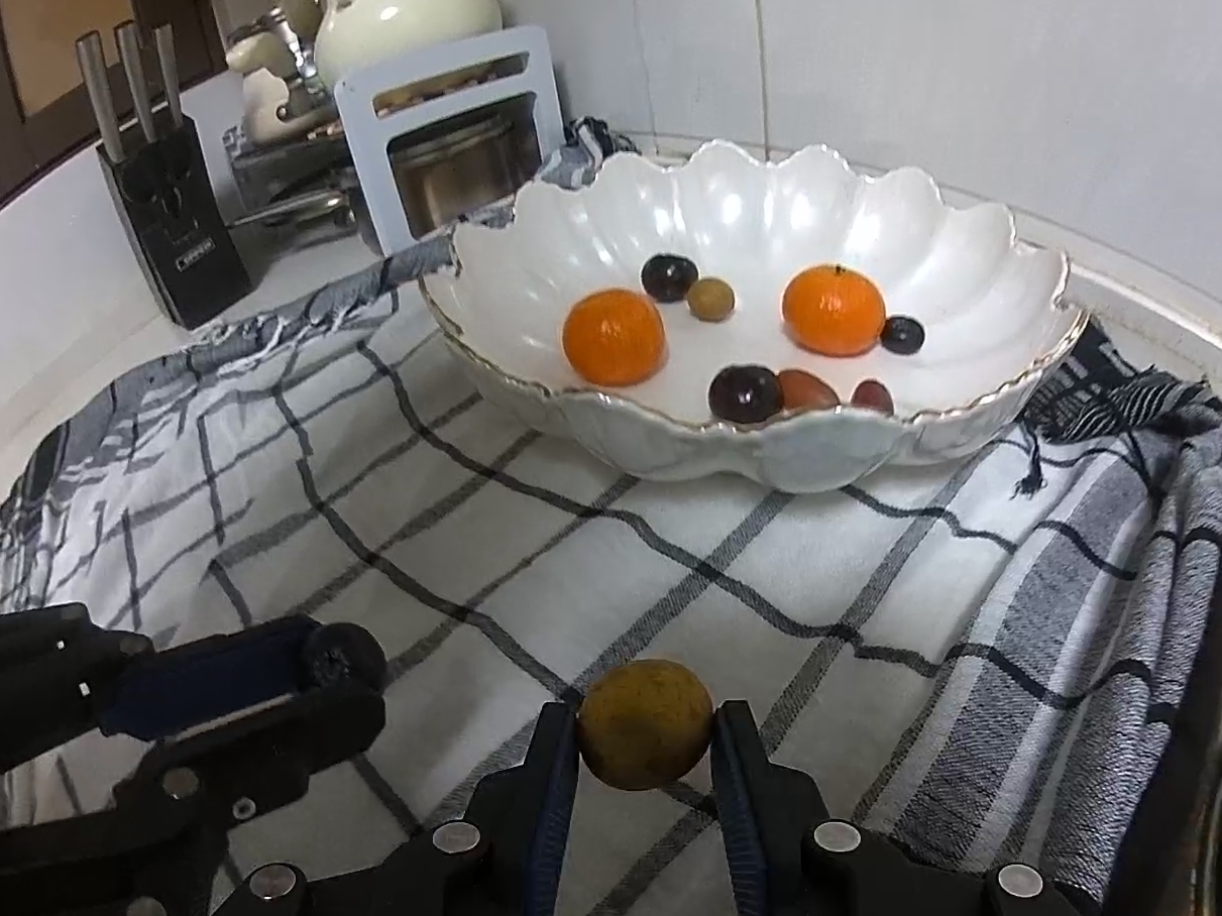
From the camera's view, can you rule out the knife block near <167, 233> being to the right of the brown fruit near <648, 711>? yes
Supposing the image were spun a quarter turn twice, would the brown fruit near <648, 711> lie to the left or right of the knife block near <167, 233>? left
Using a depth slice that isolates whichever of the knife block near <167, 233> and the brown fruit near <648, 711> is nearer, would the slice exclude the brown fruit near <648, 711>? no
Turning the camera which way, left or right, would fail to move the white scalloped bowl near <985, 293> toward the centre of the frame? left
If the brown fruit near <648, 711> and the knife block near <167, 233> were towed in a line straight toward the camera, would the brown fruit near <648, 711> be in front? yes
